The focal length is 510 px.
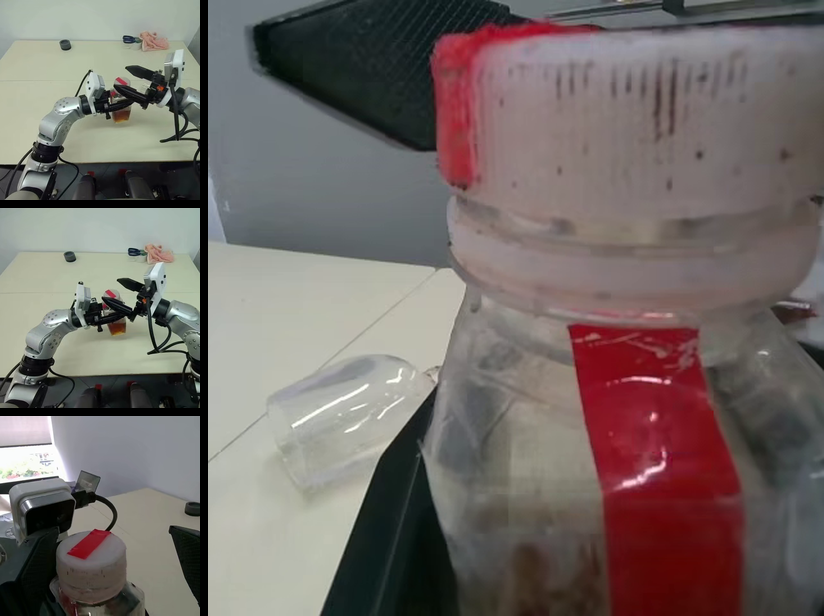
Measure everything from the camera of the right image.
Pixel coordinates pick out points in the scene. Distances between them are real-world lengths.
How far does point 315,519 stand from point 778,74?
296mm

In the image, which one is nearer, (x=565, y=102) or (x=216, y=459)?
(x=565, y=102)

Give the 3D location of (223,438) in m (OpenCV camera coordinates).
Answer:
(-0.191, 0.085, 0.339)

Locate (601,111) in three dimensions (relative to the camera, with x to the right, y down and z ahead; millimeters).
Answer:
(10, -24, 60)

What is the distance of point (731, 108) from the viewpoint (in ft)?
0.198

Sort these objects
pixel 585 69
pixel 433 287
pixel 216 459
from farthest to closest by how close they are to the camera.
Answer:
pixel 433 287 → pixel 216 459 → pixel 585 69

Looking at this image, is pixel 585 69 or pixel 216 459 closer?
pixel 585 69

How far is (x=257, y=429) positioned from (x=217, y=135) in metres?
0.551

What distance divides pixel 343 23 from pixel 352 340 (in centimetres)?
41.0

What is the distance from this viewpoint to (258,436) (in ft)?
1.112

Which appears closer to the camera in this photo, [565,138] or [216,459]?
[565,138]

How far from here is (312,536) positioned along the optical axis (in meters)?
0.269

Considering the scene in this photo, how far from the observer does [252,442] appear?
0.335 metres

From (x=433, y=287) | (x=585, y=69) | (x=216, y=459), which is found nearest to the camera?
(x=585, y=69)

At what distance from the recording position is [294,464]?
0.963 ft

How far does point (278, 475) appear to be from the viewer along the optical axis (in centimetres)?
30.7

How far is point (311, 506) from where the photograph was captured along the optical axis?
0.286 metres

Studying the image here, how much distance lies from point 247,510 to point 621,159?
304 millimetres

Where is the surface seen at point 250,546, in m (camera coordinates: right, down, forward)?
(-0.135, 0.122, 0.264)

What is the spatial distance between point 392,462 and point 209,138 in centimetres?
82.2

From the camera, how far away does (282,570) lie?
25.1cm

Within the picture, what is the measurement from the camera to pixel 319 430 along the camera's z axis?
0.295m
